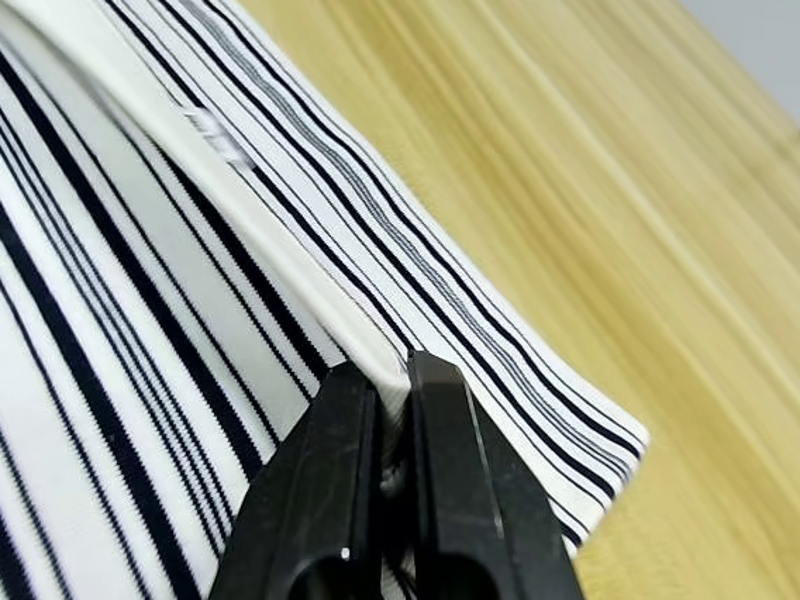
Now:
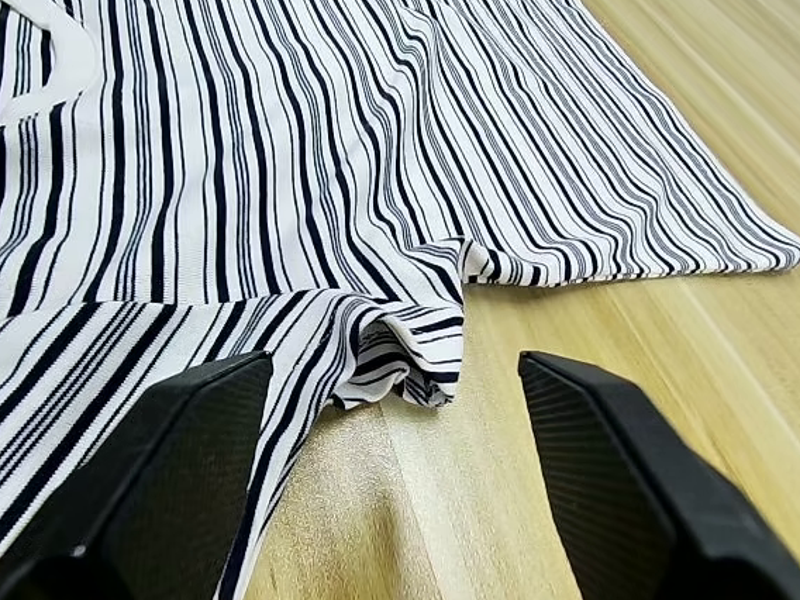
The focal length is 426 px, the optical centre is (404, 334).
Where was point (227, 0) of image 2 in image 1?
out of view
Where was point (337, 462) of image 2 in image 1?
out of view
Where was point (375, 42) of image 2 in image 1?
out of view
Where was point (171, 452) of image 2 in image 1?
on the gripper
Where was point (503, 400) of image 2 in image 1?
out of view
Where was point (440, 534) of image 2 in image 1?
out of view
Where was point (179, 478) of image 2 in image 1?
on the gripper
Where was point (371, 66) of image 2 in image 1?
out of view
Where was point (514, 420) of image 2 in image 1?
out of view
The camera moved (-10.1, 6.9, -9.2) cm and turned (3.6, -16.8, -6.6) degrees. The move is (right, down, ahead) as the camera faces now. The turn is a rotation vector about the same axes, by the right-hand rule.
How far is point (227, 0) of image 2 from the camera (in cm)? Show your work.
Same point in image 1: out of view, so can't triangulate
Depth by eye ≈ 25.1 cm
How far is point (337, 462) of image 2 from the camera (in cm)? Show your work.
Same point in image 1: out of view, so can't triangulate
Depth by eye ≈ 13.3 cm
